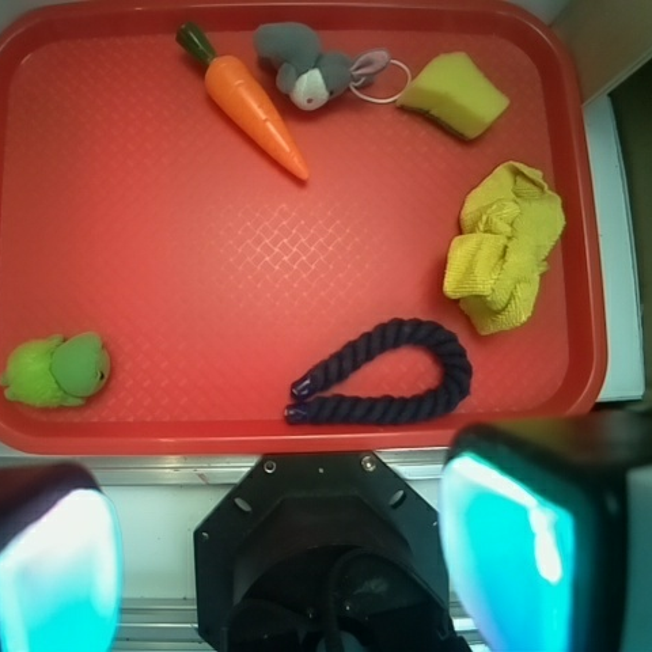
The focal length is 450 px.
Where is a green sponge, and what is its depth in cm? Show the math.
Position in the image: (450, 91)
Edges: (422, 70), (483, 130)
Size in pixels = √((483 − 422)² + (130 − 70)²) = 86 px
Real size ≈ 5.4 cm
Distance = focal length × real size / size in pixels = 450 × 5.4 / 86 = 28.3 cm
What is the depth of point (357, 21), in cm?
29.8
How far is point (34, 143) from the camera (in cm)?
29.0
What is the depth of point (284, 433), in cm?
27.1
